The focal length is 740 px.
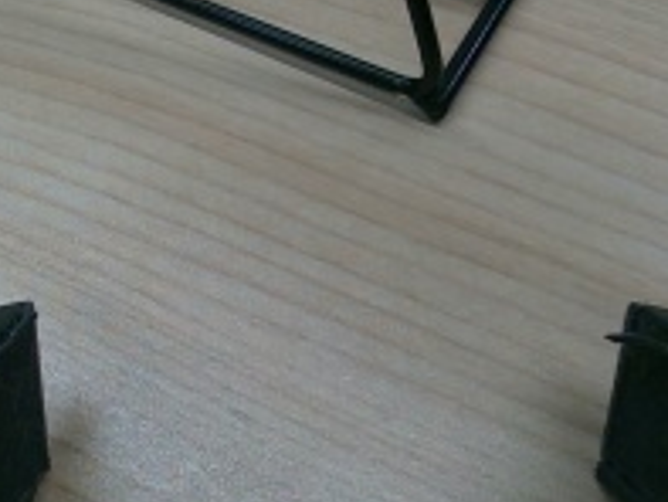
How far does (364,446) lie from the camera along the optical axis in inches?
4.05

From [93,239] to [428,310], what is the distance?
0.180 feet

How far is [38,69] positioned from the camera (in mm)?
136

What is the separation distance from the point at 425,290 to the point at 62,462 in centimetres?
6.0

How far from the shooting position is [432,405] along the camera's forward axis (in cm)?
10.7

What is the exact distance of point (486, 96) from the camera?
14.0 cm

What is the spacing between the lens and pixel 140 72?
0.450ft

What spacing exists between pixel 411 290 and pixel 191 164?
43 millimetres

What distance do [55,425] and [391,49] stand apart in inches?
3.61

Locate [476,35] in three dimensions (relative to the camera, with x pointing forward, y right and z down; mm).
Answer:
(145, 26, -40)

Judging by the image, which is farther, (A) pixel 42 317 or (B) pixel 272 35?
(B) pixel 272 35

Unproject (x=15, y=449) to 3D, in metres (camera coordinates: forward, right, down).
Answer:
(0.076, -0.035, 0.022)

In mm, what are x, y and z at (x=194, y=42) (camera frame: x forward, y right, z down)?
(142, -27, -40)

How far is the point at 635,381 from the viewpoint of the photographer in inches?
3.37

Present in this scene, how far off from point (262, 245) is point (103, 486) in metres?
0.045

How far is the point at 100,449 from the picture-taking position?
99 millimetres

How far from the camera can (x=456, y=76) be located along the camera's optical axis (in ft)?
0.455

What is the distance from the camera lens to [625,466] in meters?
0.091

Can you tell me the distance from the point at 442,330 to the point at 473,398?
1.1cm

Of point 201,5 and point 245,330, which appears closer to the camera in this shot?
point 245,330

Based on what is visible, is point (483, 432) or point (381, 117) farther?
point (381, 117)
